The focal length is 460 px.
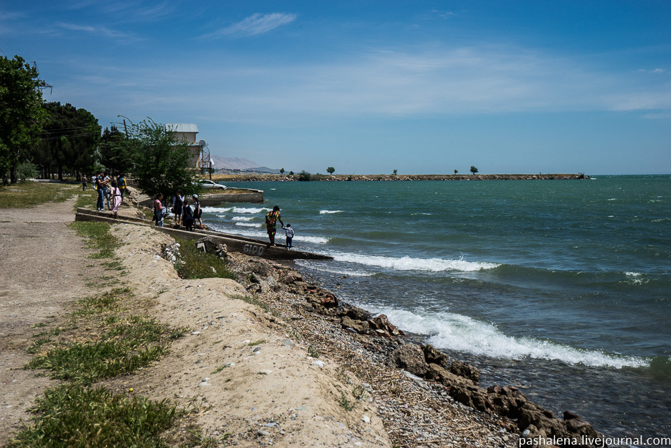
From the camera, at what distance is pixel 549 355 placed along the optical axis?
9672mm

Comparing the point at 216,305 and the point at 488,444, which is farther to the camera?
the point at 216,305

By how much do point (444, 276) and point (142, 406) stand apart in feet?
47.7

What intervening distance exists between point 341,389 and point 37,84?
4367 cm

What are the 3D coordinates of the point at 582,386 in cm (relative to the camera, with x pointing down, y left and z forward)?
(296, -451, 831)

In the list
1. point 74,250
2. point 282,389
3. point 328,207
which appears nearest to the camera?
point 282,389

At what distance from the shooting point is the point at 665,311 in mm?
13281

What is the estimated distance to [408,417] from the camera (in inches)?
227

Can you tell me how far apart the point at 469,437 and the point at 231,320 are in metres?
3.68

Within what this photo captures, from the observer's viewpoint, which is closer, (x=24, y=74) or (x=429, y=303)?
(x=429, y=303)

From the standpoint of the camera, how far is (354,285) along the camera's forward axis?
16078 millimetres

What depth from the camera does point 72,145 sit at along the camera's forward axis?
2603 inches

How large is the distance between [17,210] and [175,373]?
22975 millimetres

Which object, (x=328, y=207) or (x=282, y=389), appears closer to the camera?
(x=282, y=389)

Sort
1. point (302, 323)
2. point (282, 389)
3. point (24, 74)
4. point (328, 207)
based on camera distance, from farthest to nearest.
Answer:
point (328, 207), point (24, 74), point (302, 323), point (282, 389)

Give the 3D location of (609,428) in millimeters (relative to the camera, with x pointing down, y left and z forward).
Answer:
(3084, -4145, 6898)

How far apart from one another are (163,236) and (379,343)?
8.71 m

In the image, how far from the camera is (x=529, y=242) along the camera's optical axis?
1065 inches

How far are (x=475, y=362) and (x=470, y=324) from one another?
245cm

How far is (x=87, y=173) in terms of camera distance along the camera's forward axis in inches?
2584

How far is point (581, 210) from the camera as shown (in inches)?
1949

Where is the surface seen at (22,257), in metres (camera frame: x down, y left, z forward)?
(0.86, 8.03, 11.70)

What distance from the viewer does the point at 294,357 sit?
5770 millimetres
